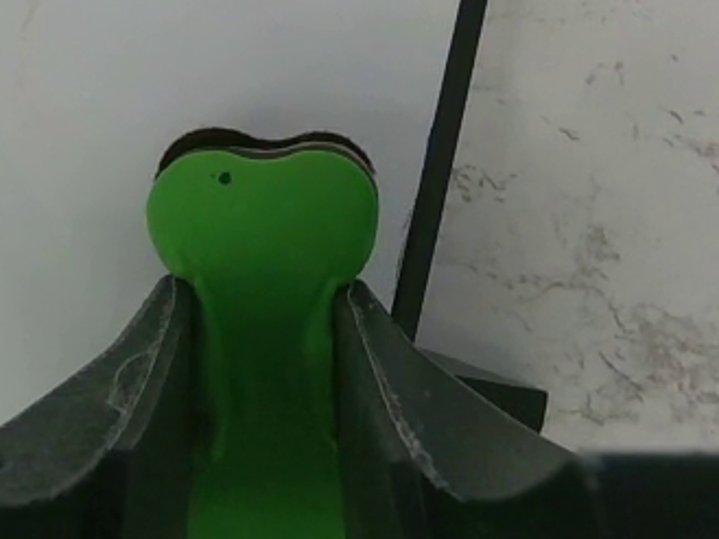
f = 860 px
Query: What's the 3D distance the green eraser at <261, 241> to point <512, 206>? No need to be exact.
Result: The vector from the green eraser at <261, 241> to point <512, 206> has a length of 3 in.
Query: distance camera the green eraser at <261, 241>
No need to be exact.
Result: In this image, the depth of the green eraser at <261, 241> is roughly 5 in.
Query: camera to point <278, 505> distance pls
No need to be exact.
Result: The distance from the camera to point <278, 505> is 6 in.
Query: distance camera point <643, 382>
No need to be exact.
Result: In this image, the depth of point <643, 382> is roughly 7 in.
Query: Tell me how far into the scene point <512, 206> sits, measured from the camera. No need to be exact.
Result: From the viewpoint of this photo, point <512, 206> is 7 in away.
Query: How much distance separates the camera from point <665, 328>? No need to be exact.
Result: Seen from the camera, point <665, 328> lies at a depth of 7 in.
